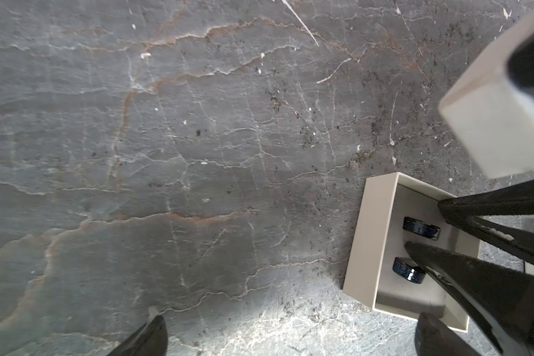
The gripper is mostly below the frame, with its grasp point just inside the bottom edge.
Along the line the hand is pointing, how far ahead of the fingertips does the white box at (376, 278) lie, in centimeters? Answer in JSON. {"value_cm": 4.1}
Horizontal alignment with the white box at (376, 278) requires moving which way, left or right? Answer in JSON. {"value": "right"}
